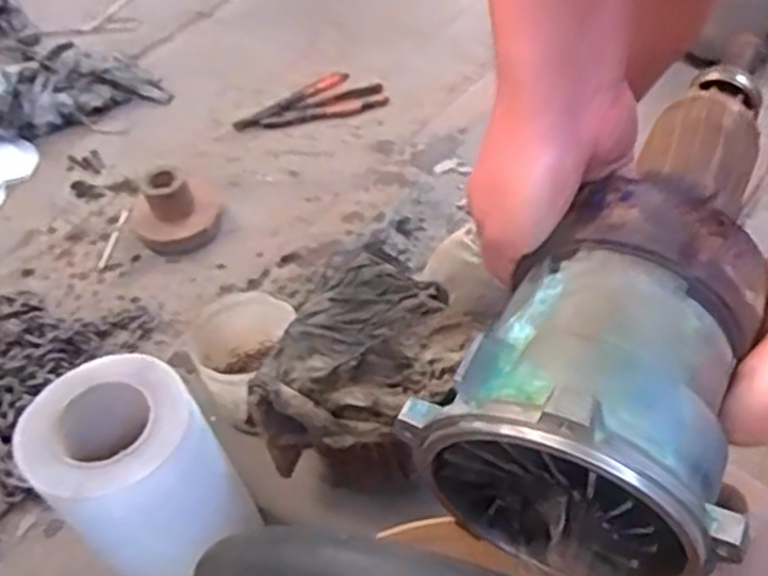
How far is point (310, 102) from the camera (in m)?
1.33
